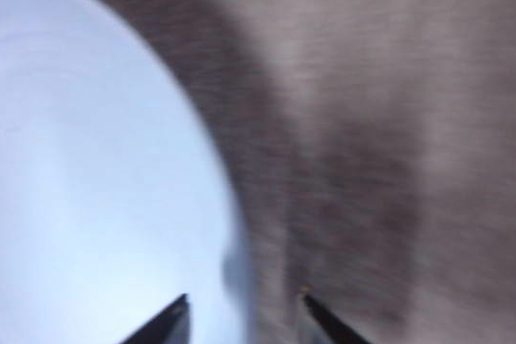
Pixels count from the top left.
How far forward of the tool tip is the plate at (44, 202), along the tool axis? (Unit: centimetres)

approx. 6.6 centimeters

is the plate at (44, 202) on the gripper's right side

nope

